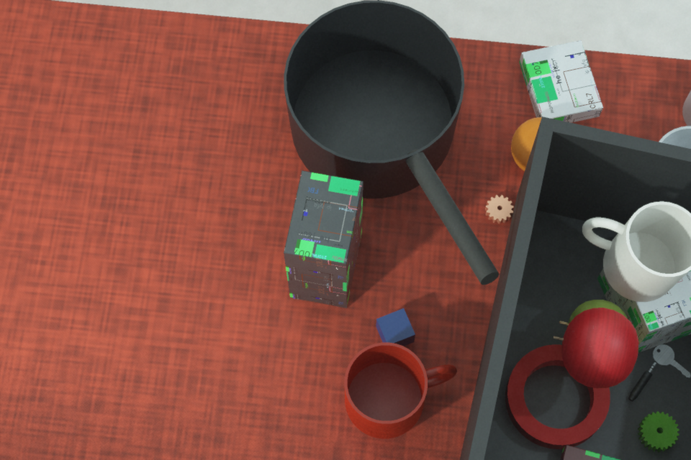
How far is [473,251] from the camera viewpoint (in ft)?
4.577

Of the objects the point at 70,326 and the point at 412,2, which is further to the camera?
the point at 412,2

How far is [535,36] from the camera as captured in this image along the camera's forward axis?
238.1 cm

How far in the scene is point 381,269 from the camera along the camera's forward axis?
1536mm

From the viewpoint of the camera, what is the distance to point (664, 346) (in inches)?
58.94

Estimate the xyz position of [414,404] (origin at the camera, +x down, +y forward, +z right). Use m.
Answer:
(0.192, 1.479, 0.075)

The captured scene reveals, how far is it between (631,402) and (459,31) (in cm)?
106.0

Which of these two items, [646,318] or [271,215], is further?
[271,215]

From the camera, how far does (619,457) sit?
1459 millimetres

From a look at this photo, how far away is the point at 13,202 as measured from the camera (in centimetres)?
156.6

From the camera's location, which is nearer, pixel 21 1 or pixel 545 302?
pixel 545 302

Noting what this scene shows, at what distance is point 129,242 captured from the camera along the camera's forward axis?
60.95 inches

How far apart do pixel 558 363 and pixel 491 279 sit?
155 millimetres

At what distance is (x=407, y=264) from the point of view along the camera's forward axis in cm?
153.8

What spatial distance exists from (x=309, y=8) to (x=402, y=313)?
3.430 ft

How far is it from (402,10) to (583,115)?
250 mm

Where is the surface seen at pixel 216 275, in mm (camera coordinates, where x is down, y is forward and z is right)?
(52, 1534, -147)

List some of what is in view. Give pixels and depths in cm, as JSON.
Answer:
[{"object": "mug", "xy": [651, 245], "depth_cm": 142.9}, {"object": "box", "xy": [561, 83], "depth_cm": 158.5}]
